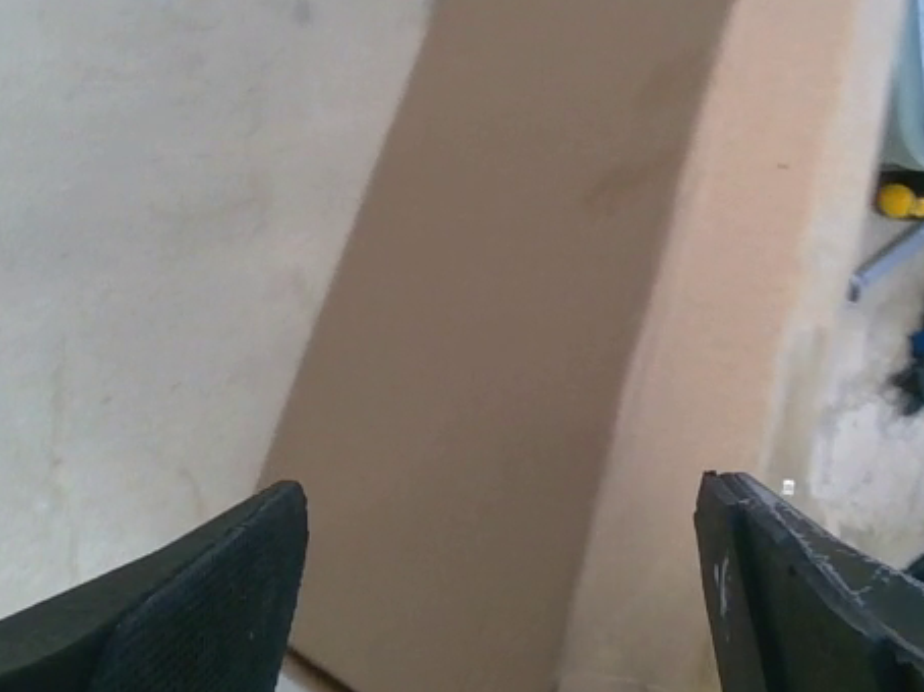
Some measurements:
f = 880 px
Tell me the gap between the fingertips and the box at pixel (603,249). (in cm) Round it. Leave out the unit.
Answer: 8
